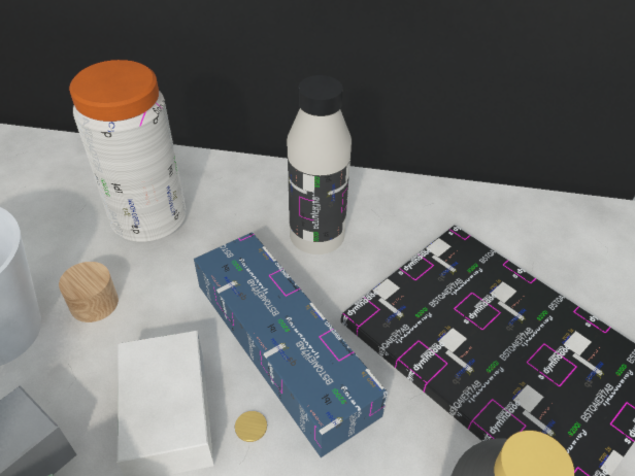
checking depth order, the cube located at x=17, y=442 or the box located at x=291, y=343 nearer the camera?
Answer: cube
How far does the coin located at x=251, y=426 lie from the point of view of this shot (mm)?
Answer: 393
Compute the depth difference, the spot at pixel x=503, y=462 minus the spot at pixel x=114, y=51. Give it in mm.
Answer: -477
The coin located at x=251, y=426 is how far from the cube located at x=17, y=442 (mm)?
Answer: 135
